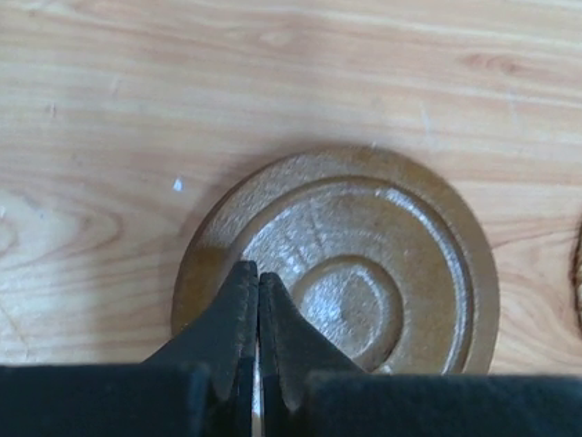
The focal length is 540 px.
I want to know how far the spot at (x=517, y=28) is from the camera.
19.5 cm

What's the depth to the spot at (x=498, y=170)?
19.4 cm

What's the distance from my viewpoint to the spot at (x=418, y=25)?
18.3 cm

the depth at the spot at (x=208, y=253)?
16.0 cm

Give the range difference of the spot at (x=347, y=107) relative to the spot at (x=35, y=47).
3.0 cm

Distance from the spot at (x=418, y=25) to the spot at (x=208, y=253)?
10.4 cm

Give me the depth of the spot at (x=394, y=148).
18.2 cm

